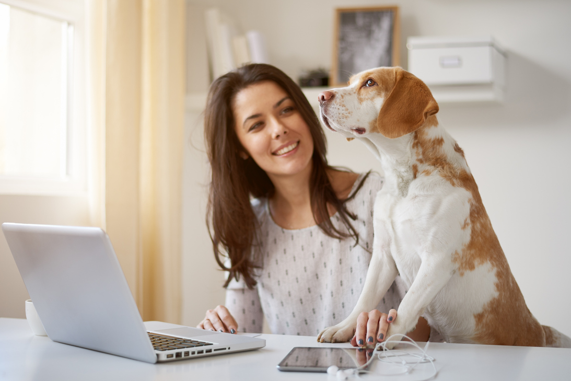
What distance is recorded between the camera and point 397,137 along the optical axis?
1.06m

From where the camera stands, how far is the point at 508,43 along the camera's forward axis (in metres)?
2.32

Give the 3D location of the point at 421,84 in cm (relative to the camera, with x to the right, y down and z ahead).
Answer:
(27, -21, 107)

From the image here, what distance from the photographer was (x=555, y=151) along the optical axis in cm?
228

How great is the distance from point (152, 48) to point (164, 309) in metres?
1.01

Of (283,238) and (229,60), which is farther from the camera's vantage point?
(229,60)

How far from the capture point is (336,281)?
1.48 metres

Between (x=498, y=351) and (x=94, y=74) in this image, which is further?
(x=94, y=74)

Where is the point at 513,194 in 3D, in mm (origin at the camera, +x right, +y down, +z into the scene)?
(1003, 16, 2345)

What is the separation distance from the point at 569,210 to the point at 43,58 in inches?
86.1

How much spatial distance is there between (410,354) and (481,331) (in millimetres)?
295

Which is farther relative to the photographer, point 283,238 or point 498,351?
point 283,238

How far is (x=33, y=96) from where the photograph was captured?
6.08 ft

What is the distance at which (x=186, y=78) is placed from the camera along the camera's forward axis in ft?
8.34

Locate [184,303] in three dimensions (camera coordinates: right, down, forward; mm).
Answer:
(-511, 571, 2672)

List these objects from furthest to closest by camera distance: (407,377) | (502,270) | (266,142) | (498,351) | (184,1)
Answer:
(184,1) > (266,142) > (502,270) > (498,351) > (407,377)

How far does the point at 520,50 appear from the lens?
231 centimetres

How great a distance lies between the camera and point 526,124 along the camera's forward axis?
2315 millimetres

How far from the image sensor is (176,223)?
2124mm

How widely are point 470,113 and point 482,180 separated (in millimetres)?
306

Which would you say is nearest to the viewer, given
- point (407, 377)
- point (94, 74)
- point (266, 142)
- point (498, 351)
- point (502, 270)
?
point (407, 377)

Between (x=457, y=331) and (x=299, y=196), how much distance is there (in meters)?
0.65

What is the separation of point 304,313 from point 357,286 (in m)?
0.18
